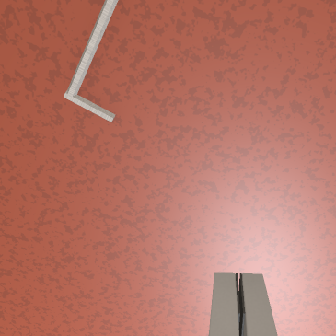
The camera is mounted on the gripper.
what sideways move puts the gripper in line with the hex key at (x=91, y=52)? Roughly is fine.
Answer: About 5 centimeters to the left, I think.
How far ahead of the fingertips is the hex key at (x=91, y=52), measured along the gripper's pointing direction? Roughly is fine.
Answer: Something like 2 centimeters.
